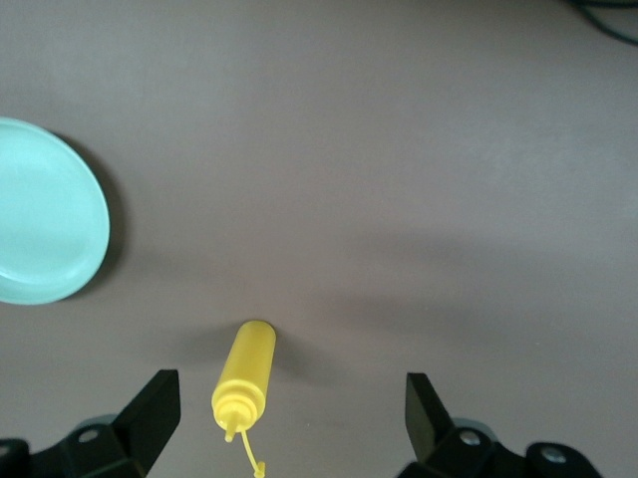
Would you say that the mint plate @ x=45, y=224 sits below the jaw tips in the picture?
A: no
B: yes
A: no
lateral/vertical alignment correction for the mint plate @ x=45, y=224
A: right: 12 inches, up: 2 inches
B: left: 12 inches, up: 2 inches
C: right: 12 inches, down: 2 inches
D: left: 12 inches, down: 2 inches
B: left: 12 inches, up: 2 inches
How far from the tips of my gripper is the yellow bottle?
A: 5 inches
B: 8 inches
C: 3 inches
B: 8 inches
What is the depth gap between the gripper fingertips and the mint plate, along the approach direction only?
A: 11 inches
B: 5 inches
A: 11 inches
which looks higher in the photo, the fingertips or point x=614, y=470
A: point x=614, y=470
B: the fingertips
B: the fingertips
